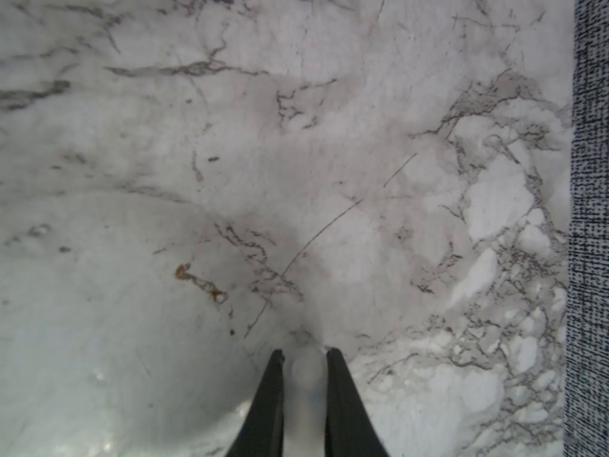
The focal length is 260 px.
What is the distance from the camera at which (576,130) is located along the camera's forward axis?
0.528 feet

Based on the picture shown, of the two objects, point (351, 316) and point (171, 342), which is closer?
point (171, 342)

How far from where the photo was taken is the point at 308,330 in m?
0.102

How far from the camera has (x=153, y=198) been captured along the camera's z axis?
79 mm

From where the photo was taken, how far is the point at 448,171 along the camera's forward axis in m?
0.123

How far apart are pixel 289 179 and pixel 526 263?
156 millimetres

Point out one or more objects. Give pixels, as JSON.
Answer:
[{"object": "pen cap", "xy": [305, 376]}]

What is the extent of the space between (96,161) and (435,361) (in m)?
0.160

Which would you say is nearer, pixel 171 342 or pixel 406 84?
pixel 171 342

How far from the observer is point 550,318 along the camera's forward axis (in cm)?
16.8

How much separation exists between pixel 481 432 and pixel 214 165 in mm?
197

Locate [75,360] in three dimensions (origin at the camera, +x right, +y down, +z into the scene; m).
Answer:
(-0.066, 0.036, 0.076)

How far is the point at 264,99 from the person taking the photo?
0.088 metres

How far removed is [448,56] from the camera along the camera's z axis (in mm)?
117

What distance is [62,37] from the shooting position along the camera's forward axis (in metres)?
0.068

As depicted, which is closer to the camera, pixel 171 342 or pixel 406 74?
pixel 171 342

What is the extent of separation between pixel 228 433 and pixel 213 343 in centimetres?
3.3

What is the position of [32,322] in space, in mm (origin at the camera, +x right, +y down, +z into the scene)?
(-74, 24, 72)
